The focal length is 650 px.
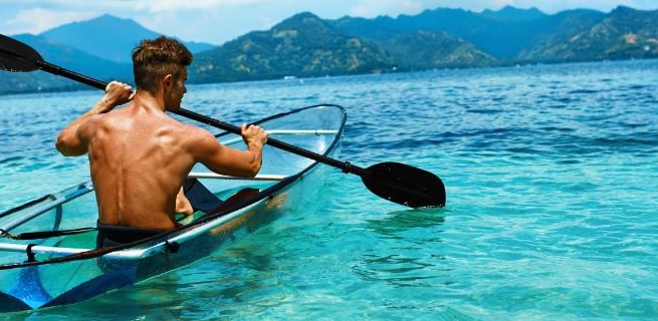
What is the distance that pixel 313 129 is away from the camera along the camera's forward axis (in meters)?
14.8

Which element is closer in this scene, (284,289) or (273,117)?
(284,289)

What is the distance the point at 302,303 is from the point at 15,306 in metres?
2.62

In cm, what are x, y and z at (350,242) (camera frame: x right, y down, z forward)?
(29, 113, 900)

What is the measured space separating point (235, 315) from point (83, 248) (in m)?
2.47

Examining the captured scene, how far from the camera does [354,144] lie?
21.1 meters

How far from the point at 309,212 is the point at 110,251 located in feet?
17.0

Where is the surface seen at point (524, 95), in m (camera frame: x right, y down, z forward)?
(13.86, -4.58, 45.70)

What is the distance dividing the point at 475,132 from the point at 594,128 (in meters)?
3.83

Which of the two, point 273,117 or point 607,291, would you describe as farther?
point 273,117

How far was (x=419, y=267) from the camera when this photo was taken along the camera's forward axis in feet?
24.9

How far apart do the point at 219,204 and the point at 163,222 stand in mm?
2841

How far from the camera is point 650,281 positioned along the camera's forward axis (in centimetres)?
663

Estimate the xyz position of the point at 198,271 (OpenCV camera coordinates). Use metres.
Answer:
(-1.51, 1.29, 7.64)

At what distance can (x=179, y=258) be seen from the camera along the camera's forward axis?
22.2ft

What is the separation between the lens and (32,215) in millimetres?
7471

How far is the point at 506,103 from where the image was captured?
37.9 m

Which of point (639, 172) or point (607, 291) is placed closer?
point (607, 291)

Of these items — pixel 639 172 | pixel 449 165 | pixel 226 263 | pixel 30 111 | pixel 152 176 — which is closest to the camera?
pixel 152 176

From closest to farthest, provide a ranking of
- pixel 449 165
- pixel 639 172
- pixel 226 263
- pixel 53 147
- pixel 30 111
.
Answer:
pixel 226 263 < pixel 639 172 < pixel 449 165 < pixel 53 147 < pixel 30 111

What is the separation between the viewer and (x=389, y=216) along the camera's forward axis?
1049 cm

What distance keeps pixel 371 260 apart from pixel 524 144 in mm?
11388

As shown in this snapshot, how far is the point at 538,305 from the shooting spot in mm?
6171
